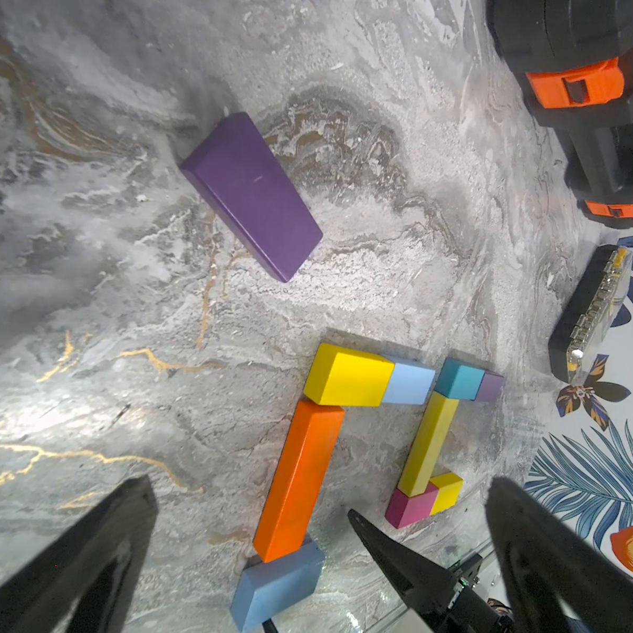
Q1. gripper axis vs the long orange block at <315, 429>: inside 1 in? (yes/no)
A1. No.

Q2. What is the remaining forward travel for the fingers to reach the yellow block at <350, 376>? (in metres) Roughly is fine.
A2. 0.10 m.

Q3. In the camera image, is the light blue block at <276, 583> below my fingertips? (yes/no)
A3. Yes.

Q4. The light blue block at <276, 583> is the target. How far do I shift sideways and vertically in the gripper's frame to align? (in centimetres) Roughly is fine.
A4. 3 cm left, 16 cm down.

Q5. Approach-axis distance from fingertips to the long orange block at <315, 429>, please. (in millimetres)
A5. 86 mm.

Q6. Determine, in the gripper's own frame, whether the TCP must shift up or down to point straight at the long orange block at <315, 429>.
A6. Down.

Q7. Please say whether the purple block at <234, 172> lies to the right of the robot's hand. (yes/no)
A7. No.

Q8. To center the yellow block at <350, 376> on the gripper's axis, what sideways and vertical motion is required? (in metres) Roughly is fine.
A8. 0.02 m right, 0.04 m down.

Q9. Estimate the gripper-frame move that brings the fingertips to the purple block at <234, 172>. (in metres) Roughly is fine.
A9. 0.03 m left, 0.07 m up, 0.07 m forward.

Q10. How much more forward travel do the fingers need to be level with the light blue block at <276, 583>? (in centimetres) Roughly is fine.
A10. 6 cm.

